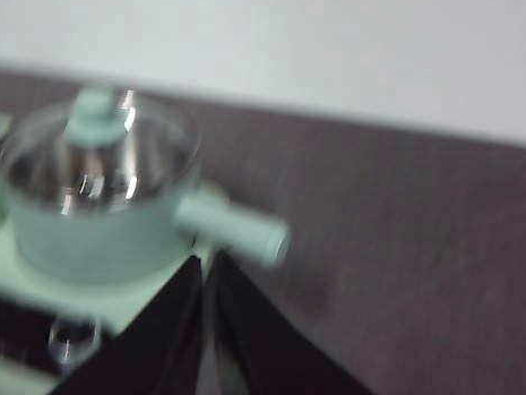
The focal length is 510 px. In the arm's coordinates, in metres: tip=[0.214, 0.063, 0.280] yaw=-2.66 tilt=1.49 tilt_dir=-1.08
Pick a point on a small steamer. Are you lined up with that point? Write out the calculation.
Small steamer: at (101, 207)
Where the gripper would land if it went straight down: below the image
Error right in the image ≈ -0.074 m
Error up in the image ≈ 0.192 m
Image right, in the arm's axes = (cos(yaw), sin(yaw)) = (cos(-2.66), sin(-2.66)) = (-0.886, -0.463)
Image up, in the arm's axes = (-sin(yaw), cos(yaw)) = (0.463, -0.886)
Move = error right × image right + error up × image up = -0.074 × (-0.886, -0.463) + 0.192 × (0.463, -0.886) = (0.154, -0.136) m
New position = tip + move = (0.214, 0.063) + (0.154, -0.136) = (0.368, -0.073) m
Distance to move = √(0.154² + (-0.136)²) = 0.205 m
Lined up (within 0.02 m)? 0.205 ≥ 0.02, so no
